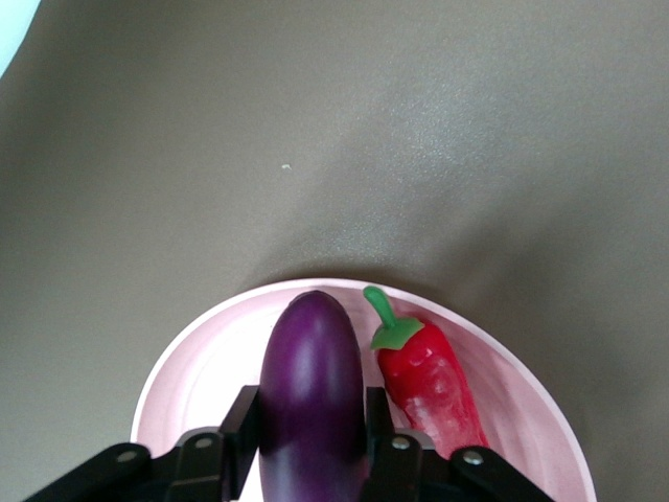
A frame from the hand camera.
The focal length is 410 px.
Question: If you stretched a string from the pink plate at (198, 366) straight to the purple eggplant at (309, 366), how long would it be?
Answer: The vector from the pink plate at (198, 366) to the purple eggplant at (309, 366) has a length of 8.0 cm.

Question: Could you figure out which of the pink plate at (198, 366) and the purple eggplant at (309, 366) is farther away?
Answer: Between the pink plate at (198, 366) and the purple eggplant at (309, 366), the more distant from the lens is the pink plate.

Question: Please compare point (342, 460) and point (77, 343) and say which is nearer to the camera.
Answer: In the depth comparison of point (342, 460) and point (77, 343), the closer one is point (342, 460).

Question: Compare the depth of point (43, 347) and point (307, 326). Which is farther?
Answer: Checking point (43, 347) against point (307, 326), the farther from the camera turns out to be point (43, 347).

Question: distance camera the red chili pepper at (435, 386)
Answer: The range from the camera to the red chili pepper at (435, 386) is 14.4 cm.

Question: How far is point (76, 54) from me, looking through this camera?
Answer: The z-distance from the camera to point (76, 54) is 19.7 cm.

